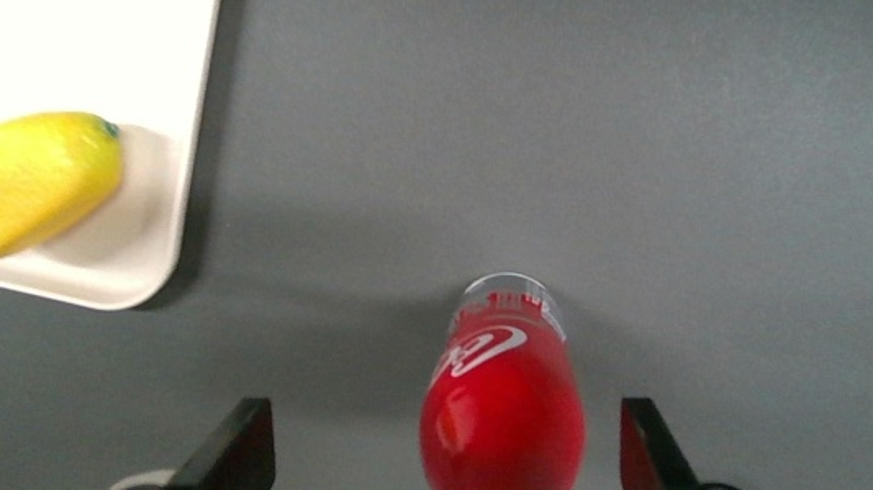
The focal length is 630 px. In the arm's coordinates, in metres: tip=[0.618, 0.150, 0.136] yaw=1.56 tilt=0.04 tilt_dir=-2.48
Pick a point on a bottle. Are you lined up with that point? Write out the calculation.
Bottle: pixel (503, 433)
Where the gripper would land: (453, 349)
Error right in the image ≈ 0.016 m
Error up in the image ≈ -0.009 m
Image right, in the arm's axes = (cos(yaw), sin(yaw)) = (cos(1.56), sin(1.56)) = (0.011, 1.000)
Image up, in the arm's axes = (-sin(yaw), cos(yaw)) = (-1.000, 0.011)
Move = error right × image right + error up × image up = 0.016 × (0.011, 1.000) + (-0.009) × (-1.000, 0.011) = (0.009, 0.016) m
New position = tip + move = (0.618, 0.150) + (0.009, 0.016) = (0.627, 0.166) m
Distance to move = √(0.009² + 0.016²) = 0.018 m
Lined up (within 0.02 m)? 0.018 < 0.02, so yes
